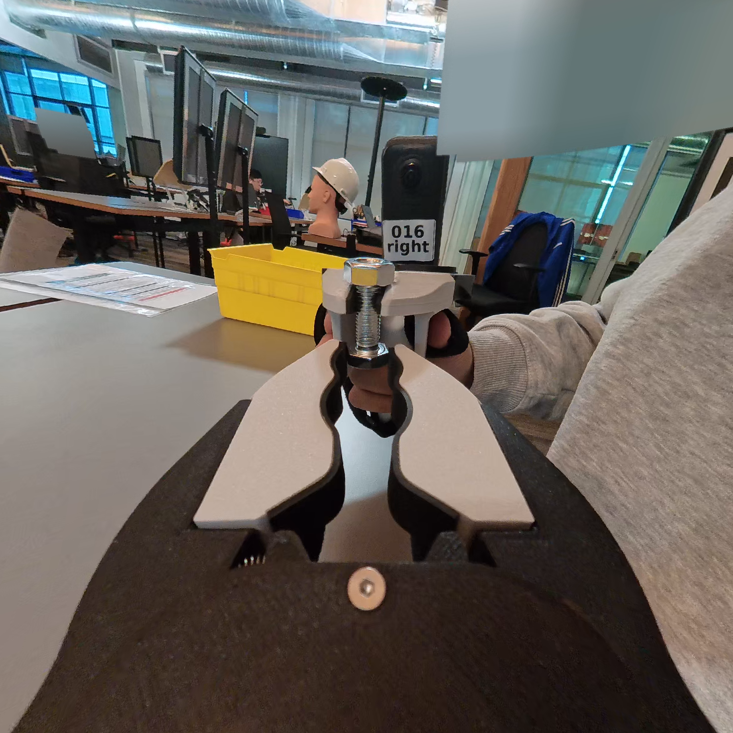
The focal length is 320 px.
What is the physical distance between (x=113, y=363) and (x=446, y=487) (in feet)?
1.323

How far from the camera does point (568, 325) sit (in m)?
0.324

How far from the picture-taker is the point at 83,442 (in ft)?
0.800

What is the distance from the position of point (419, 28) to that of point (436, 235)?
4.864 meters

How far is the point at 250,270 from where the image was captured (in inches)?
18.61

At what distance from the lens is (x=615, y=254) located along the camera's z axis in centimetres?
345.9

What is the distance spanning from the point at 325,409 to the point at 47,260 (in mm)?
2987

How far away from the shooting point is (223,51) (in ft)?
15.244

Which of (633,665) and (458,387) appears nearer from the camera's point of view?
(633,665)

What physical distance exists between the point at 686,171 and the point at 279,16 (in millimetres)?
5012

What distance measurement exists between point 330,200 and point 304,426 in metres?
1.871

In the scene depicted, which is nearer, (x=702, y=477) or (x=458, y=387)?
(x=458, y=387)

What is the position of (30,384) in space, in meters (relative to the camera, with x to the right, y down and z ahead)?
(-0.304, 0.017, 0.297)

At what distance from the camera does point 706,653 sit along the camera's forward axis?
12.3 centimetres

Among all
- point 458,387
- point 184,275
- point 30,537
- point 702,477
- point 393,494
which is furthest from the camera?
point 184,275

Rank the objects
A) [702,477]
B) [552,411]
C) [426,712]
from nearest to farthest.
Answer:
[426,712] < [702,477] < [552,411]

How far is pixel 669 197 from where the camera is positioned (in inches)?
148.94

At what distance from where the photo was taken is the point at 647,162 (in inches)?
122.44

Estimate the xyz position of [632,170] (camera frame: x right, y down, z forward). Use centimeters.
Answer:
(353.9, -259.0, 422.1)

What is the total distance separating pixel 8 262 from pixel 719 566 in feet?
9.708

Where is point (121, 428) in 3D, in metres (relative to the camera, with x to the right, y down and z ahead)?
(-0.197, 0.051, 0.263)

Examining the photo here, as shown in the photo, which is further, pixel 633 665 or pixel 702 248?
pixel 702 248

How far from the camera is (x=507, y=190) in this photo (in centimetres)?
245.7
